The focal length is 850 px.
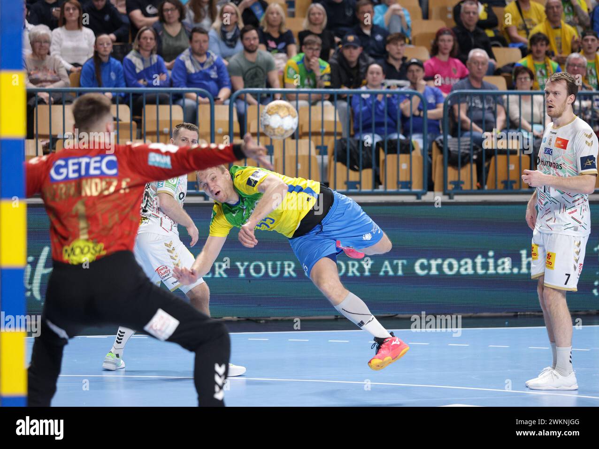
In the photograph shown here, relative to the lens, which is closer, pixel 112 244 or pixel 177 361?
pixel 112 244

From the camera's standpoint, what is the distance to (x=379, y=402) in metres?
6.38

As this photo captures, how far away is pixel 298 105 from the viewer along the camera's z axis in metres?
11.5

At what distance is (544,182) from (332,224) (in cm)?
179

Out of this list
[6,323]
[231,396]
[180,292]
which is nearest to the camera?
[6,323]

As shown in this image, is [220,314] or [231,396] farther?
[220,314]

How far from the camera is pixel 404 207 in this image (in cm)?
1083

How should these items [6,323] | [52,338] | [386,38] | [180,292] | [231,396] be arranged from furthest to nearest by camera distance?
1. [386,38]
2. [180,292]
3. [231,396]
4. [52,338]
5. [6,323]

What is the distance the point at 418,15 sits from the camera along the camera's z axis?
15.6 metres

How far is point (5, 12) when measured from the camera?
388 centimetres

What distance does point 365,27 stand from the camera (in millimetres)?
13807

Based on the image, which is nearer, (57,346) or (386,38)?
(57,346)

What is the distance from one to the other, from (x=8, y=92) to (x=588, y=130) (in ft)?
15.2

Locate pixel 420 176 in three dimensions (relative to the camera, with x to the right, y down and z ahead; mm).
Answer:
(1617, -638, 11293)

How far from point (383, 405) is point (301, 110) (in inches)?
235

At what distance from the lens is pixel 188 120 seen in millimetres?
11083

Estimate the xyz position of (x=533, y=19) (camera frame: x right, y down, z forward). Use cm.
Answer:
(424, -372, 1535)

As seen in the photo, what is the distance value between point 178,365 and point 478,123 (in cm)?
583

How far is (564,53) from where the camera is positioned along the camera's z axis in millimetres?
14479

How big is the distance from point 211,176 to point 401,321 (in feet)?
15.8

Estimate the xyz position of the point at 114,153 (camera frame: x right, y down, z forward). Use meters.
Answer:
(-1.00, -0.39, 4.60)

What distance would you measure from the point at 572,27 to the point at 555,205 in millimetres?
9034

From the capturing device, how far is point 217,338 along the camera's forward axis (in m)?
4.59
